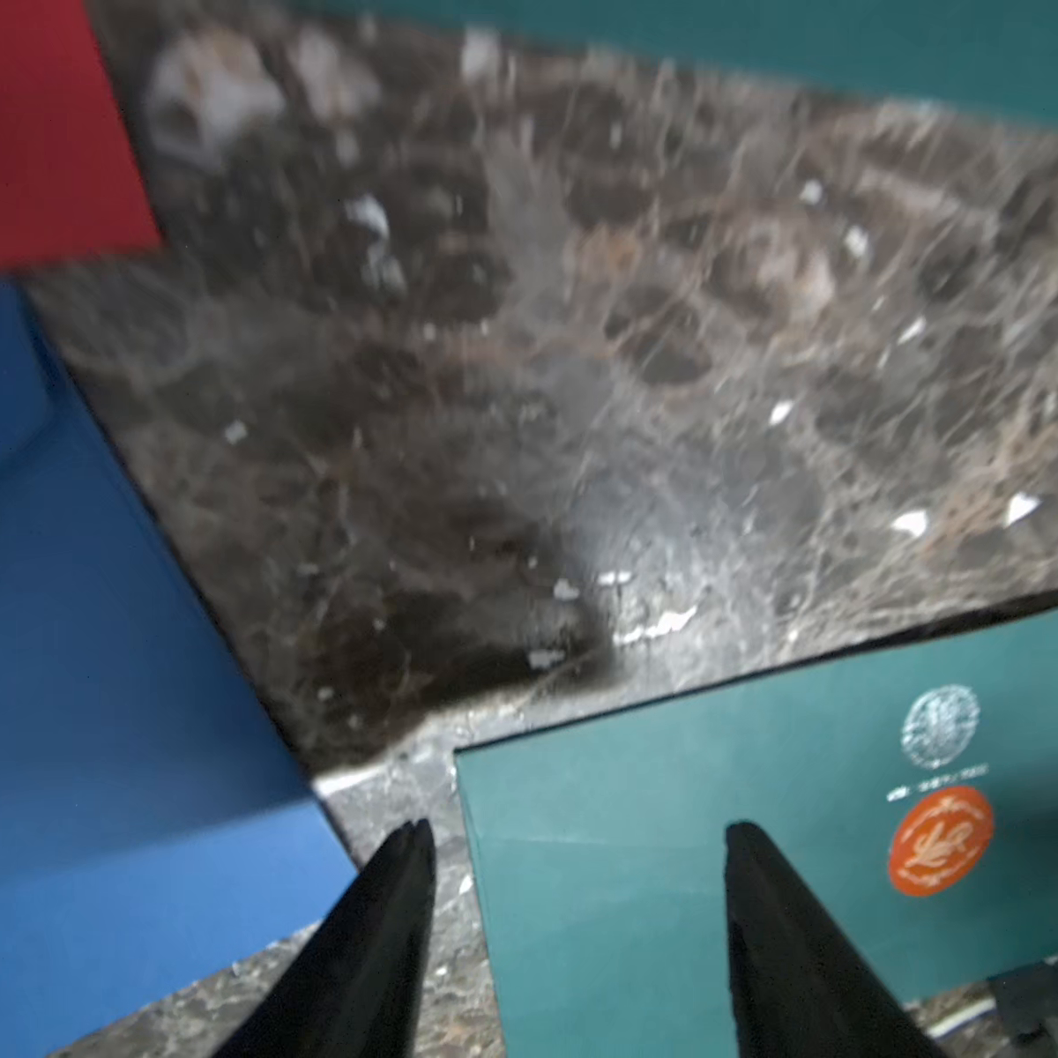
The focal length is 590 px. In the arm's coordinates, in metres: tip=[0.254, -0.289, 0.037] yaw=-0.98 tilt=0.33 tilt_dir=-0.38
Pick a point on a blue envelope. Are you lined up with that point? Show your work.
Blue envelope: pixel (30, 824)
Spot straight below the gripper: (533, 754)
Offset right in the image ≈ -0.082 m
Offset up in the image ≈ 0.003 m
Image right, in the arm's axes = (cos(yaw), sin(yaw)) = (cos(-0.98), sin(-0.98)) = (0.557, -0.830)
Image up, in the arm's axes = (-sin(yaw), cos(yaw)) = (0.830, 0.557)
Move = offset right × image right + offset up × image up = -0.082 × (0.557, -0.830) + 0.003 × (0.830, 0.557) = (-0.043, 0.070) m
New position = tip + move = (0.254, -0.289) + (-0.043, 0.070) = (0.211, -0.219) m
Length of the move = √((-0.043)² + 0.070²) = 0.082 m
Lined up (within 0.02 m)? 0.082 ≥ 0.02, so no
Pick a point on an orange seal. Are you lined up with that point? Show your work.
Orange seal: pixel (942, 839)
Spot straight below the gripper: (533, 754)
Offset right in the image ≈ 0.104 m
Offset up in the image ≈ -0.042 m
Image right, in the arm's axes = (cos(yaw), sin(yaw)) = (cos(-0.98), sin(-0.98)) = (0.557, -0.830)
Image up, in the arm's axes = (-sin(yaw), cos(yaw)) = (0.830, 0.557)
Move = offset right × image right + offset up × image up = 0.104 × (0.557, -0.830) + (-0.042) × (0.830, 0.557) = (0.023, -0.110) m
New position = tip + move = (0.254, -0.289) + (0.023, -0.110) = (0.277, -0.399) m
Length of the move = √(0.023² + (-0.110)²) = 0.112 m
Lined up (within 0.02 m)? 0.112 ≥ 0.02, so no
